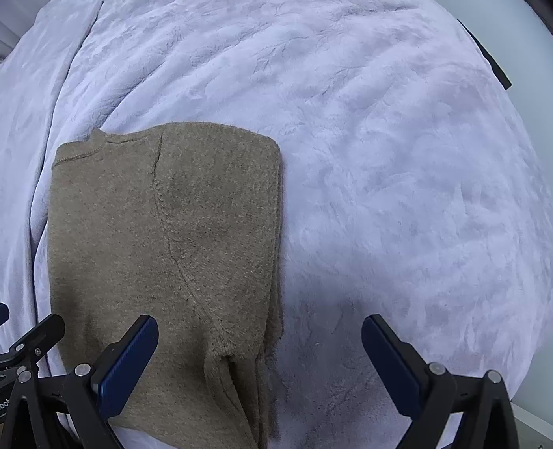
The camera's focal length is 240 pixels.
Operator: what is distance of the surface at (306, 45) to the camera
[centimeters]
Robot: 21.2
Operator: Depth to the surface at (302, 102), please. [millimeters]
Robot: 209
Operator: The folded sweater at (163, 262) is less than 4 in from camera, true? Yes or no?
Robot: no
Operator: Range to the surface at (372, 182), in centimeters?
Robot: 19.6
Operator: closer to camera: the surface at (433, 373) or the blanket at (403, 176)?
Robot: surface at (433, 373)
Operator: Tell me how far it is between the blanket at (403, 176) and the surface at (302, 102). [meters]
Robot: 0.114
